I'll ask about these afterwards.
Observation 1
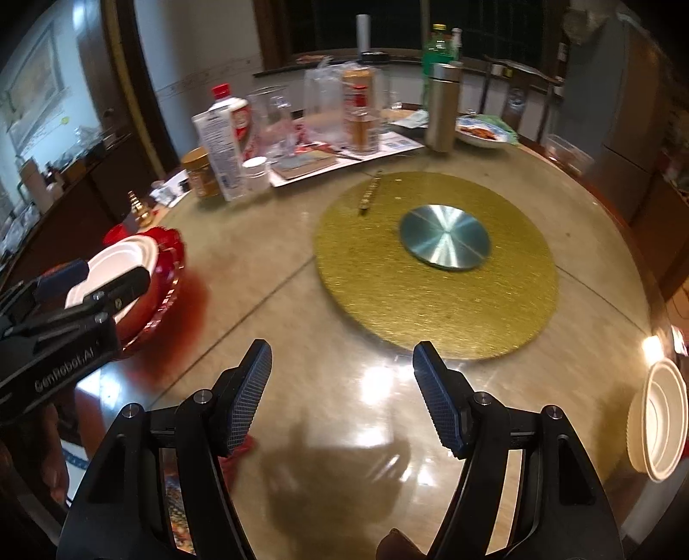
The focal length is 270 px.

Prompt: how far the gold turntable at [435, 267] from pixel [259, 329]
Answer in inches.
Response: The direct distance between the gold turntable at [435, 267] and pixel [259, 329] works out to 8.2 inches.

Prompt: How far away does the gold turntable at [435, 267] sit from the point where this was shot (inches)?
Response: Along the camera's viewing axis, the gold turntable at [435, 267] is 11.4 inches out.

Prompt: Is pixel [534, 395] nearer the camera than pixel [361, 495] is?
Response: nope

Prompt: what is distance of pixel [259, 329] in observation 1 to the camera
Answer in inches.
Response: Pixel [259, 329] in observation 1 lies at roughly 11.1 inches from the camera.

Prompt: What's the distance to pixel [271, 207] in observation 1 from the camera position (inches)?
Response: Relative to the camera, pixel [271, 207] in observation 1 sits at a depth of 16.6 inches.

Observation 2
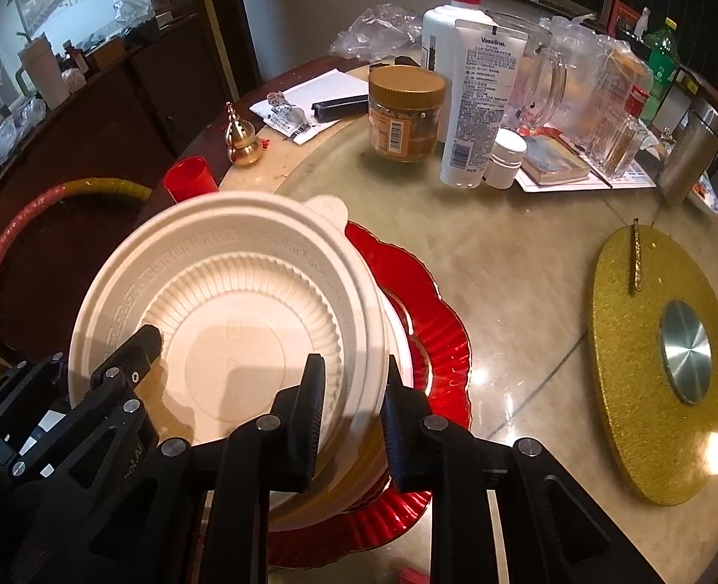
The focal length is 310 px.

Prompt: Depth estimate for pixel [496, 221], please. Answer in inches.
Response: Pixel [496, 221] sits 11.4 inches from the camera.

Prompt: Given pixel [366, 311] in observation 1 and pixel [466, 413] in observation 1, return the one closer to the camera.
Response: Comparing how far pixel [366, 311] in observation 1 and pixel [466, 413] in observation 1 are from the camera, the nearer is pixel [466, 413] in observation 1.

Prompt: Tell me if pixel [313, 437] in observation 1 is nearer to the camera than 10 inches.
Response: yep

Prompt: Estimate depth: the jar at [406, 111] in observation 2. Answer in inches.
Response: In camera coordinates, the jar at [406, 111] in observation 2 has a depth of 9.3 inches.

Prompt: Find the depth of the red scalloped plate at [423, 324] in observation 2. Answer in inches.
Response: As far as I can tell, the red scalloped plate at [423, 324] in observation 2 is 6.5 inches from the camera.

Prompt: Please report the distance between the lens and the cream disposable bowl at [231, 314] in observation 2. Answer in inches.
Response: The estimated depth of the cream disposable bowl at [231, 314] in observation 2 from the camera is 6.3 inches.

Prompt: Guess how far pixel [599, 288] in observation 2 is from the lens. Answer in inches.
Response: Pixel [599, 288] in observation 2 appears at a camera distance of 9.1 inches.

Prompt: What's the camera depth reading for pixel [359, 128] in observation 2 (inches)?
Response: The depth of pixel [359, 128] in observation 2 is 14.1 inches.

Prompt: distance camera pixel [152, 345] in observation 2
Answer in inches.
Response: Relative to the camera, pixel [152, 345] in observation 2 sits at a depth of 5.2 inches.

